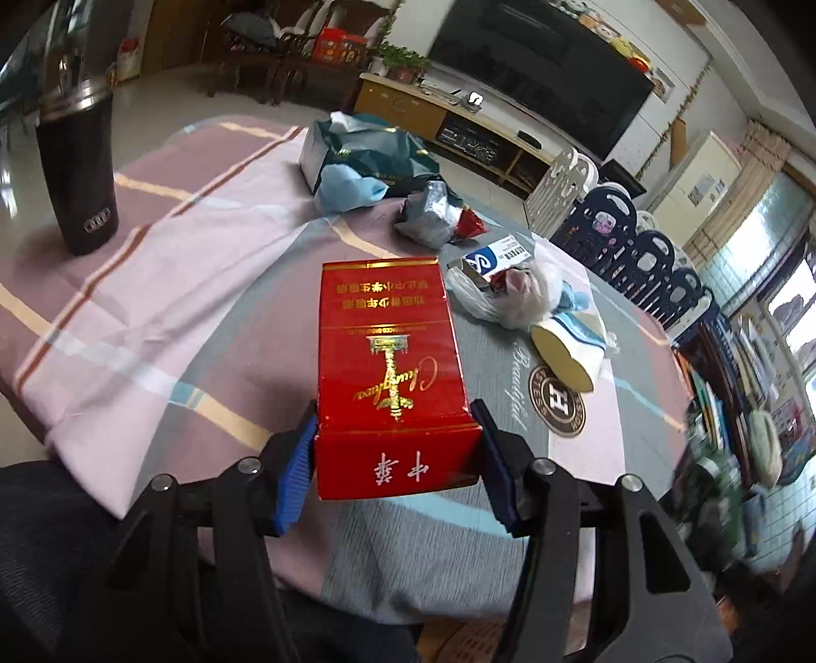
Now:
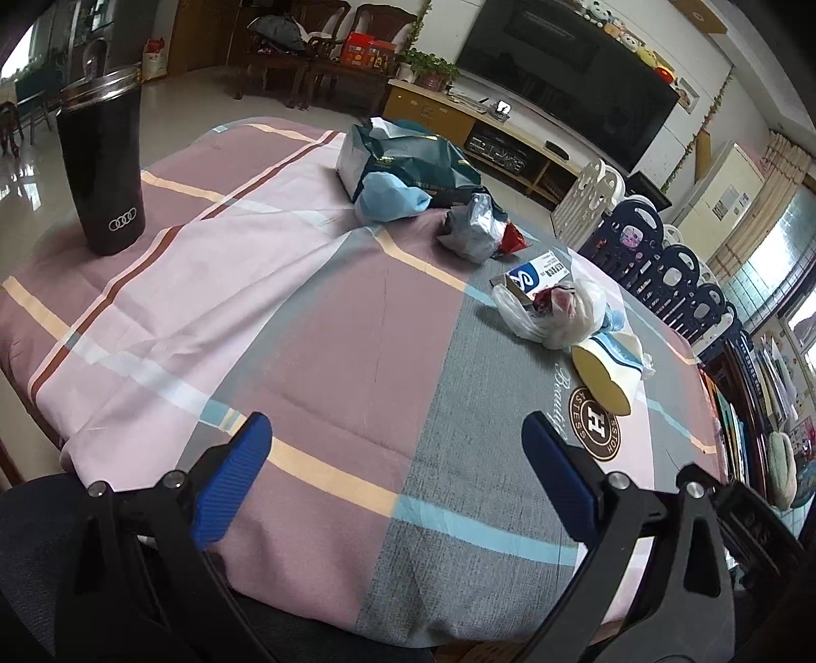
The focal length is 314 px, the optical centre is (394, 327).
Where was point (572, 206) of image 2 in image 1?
[544, 194]
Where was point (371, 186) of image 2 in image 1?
[327, 178]
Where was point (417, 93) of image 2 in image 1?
[389, 86]
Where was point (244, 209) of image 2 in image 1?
[210, 206]
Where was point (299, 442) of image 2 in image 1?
[260, 419]
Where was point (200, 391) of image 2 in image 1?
[169, 375]
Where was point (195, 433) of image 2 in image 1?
[166, 413]
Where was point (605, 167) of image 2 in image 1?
[577, 155]
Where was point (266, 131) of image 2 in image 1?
[233, 129]
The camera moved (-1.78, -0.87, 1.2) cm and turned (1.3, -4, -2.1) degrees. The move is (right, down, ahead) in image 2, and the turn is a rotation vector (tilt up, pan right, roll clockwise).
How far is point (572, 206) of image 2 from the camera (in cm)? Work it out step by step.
In image 1: (544, 194)
Lens distortion: too large to triangulate
Estimated depth: about 165.3 cm
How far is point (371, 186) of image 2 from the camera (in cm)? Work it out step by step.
In image 1: (327, 178)
Lens distortion: too large to triangulate
Estimated depth: about 25.7 cm
